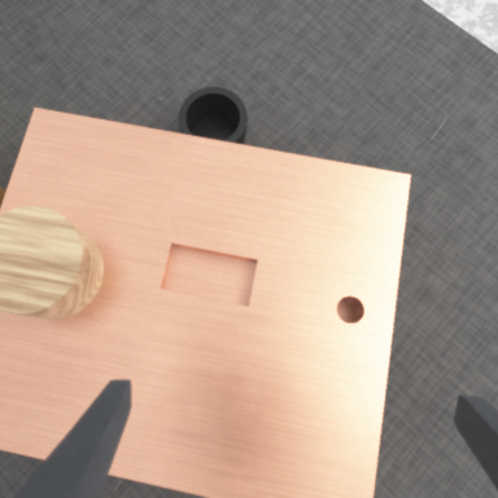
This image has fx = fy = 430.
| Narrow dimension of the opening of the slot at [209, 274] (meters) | 0.02 |
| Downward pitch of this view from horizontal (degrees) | 77 |
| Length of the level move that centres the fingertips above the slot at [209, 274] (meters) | 0.05 |
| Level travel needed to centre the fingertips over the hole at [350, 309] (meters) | 0.05 |
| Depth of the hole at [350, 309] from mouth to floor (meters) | 0.02 |
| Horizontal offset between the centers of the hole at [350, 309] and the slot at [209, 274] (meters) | 0.07 |
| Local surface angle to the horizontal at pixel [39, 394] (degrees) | 0 |
